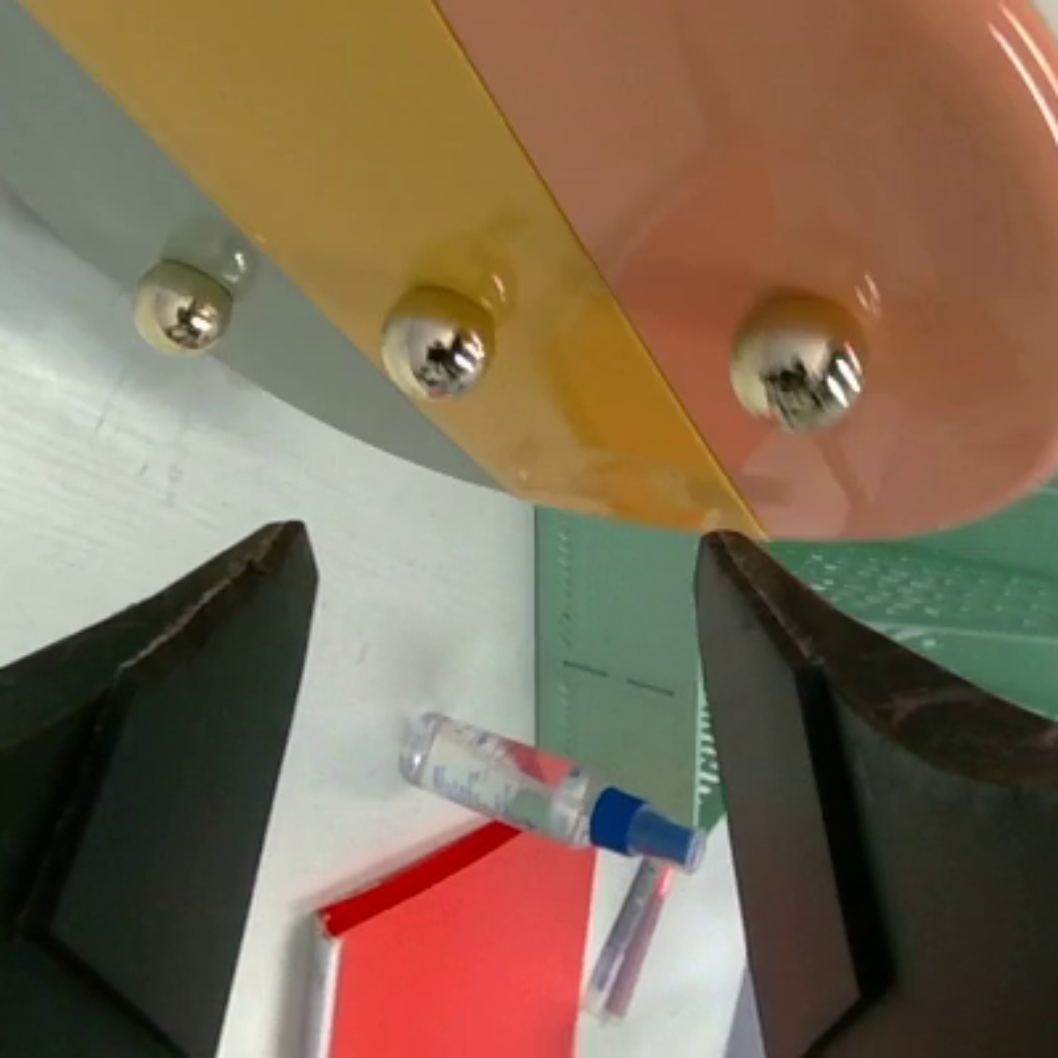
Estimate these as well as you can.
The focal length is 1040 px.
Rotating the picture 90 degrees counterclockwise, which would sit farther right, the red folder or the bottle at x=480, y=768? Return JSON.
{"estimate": "the red folder"}

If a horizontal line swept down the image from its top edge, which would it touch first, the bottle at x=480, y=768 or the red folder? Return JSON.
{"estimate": "the bottle"}

